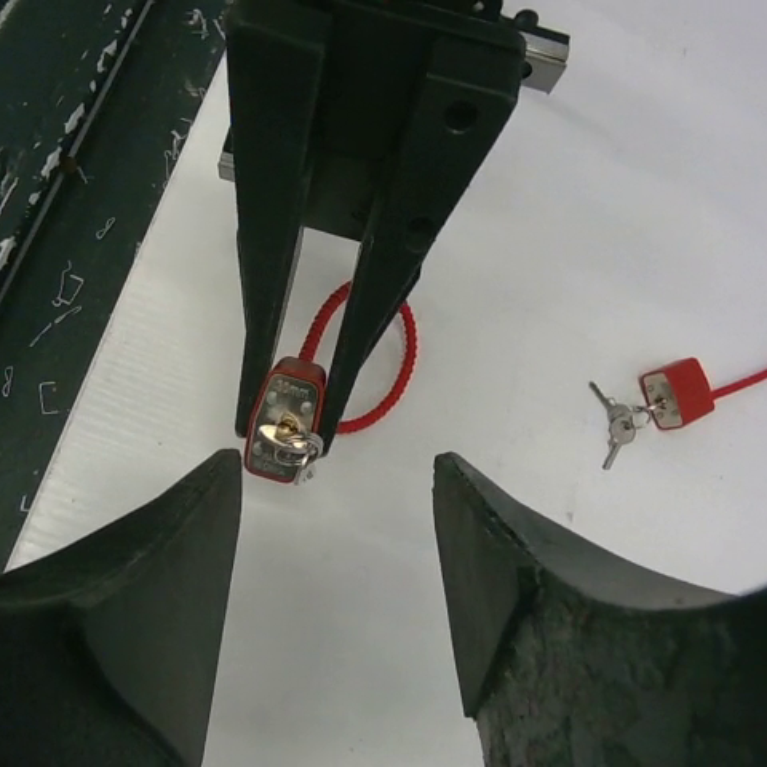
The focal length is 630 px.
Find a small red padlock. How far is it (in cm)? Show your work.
Pixel: (678, 392)
Edge pixels: (649, 406), (708, 381)
Apparent size = sqrt((708 - 649)**2 + (406 - 381)**2) = 64 px
True size ~ 3.5 cm
Distance from the camera = focal length * true size / apparent size = 630 * 3.5 / 64 = 34.5 cm
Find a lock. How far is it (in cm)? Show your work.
Pixel: (285, 448)
Edge pixels: (277, 482), (300, 359)
Apparent size = sqrt((300 - 277)**2 + (482 - 359)**2) = 125 px
True size ~ 3.8 cm
Distance from the camera = focal length * true size / apparent size = 630 * 3.8 / 125 = 19.2 cm
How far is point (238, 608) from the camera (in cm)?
24.4
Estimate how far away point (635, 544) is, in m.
0.325
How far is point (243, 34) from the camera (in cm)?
12.9
